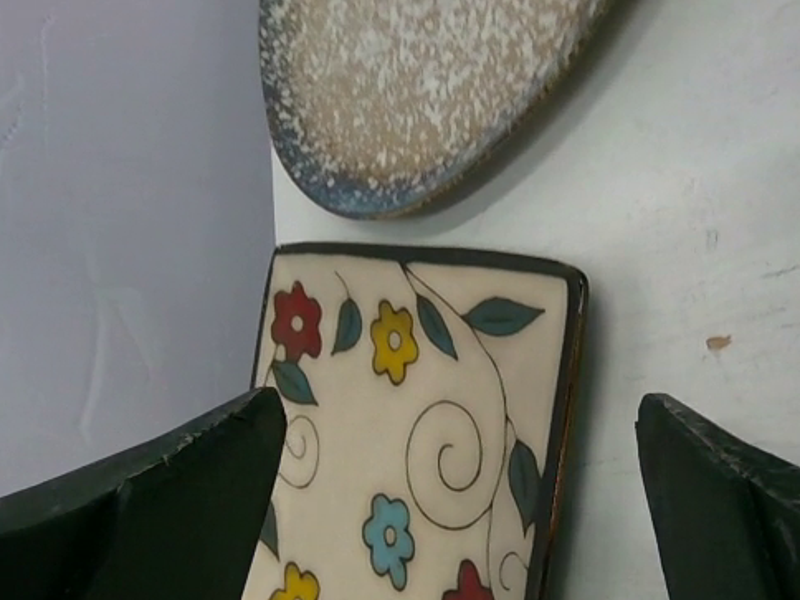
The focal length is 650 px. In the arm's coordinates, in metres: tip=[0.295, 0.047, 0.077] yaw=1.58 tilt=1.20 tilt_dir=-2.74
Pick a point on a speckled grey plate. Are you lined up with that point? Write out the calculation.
Speckled grey plate: pixel (414, 45)
Going straight down, the gripper lands at: (626, 412)
Offset right in the picture: about -0.092 m
Offset up in the picture: about 0.158 m
Picture right, in the arm's axes = (cos(yaw), sin(yaw)) = (cos(1.58), sin(1.58)) = (-0.009, 1.000)
Picture up, in the arm's axes = (-sin(yaw), cos(yaw)) = (-1.000, -0.009)
Move = offset right * picture right + offset up * picture up = -0.092 * (-0.009, 1.000) + 0.158 * (-1.000, -0.009) = (-0.157, -0.093) m
Goal = tip + move = (0.295, 0.047) + (-0.157, -0.093) = (0.138, -0.046) m
Length of the move = sqrt((-0.157)^2 + (-0.093)^2) = 0.182 m
Lined up (within 0.02 m)? 0.182 >= 0.02, so no
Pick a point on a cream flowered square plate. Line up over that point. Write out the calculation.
Cream flowered square plate: pixel (420, 364)
Going straight down, the gripper lands at: (626, 412)
Offset right in the picture: about -0.088 m
Offset up in the picture: about 0.021 m
Picture right, in the arm's axes = (cos(yaw), sin(yaw)) = (cos(1.58), sin(1.58)) = (-0.009, 1.000)
Picture up, in the arm's axes = (-sin(yaw), cos(yaw)) = (-1.000, -0.009)
Move = offset right * picture right + offset up * picture up = -0.088 * (-0.009, 1.000) + 0.021 * (-1.000, -0.009) = (-0.020, -0.088) m
Goal = tip + move = (0.295, 0.047) + (-0.020, -0.088) = (0.275, -0.041) m
Length of the move = sqrt((-0.020)^2 + (-0.088)^2) = 0.090 m
Already lined up (within 0.02 m)? 0.090 >= 0.02, so no
